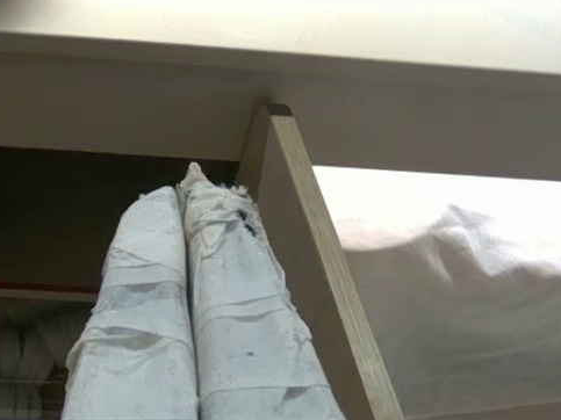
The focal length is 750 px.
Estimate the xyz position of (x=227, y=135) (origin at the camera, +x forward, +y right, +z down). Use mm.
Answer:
(545, -40, -53)

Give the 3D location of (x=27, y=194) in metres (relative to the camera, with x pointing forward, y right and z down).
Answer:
(0.924, -0.322, -0.021)

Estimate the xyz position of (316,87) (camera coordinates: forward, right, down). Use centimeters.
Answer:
(51.2, 2.0, -7.9)

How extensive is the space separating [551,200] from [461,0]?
40.0cm

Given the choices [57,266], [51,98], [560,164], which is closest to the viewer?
[51,98]

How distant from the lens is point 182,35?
0.48 meters

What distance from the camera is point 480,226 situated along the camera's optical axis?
2.792 feet

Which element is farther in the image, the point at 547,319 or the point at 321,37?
the point at 547,319

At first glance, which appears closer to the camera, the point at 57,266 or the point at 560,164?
the point at 560,164

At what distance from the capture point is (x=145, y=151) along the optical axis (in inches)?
21.69

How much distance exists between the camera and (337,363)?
16.44 inches

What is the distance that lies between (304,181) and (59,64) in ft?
0.56

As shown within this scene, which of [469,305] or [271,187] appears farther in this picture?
[469,305]

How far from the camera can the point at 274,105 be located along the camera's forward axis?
20.24 inches

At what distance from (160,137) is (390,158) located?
6.57 inches

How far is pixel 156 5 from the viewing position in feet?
1.62

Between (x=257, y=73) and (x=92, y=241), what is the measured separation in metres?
0.47

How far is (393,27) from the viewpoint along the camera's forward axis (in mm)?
534

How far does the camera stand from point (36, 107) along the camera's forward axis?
0.50m

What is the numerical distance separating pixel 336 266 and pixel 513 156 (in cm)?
21.5

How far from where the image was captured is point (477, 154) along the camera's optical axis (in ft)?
1.92

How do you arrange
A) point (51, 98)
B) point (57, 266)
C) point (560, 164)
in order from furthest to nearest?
point (57, 266) > point (560, 164) > point (51, 98)

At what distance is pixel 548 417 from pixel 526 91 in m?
0.60
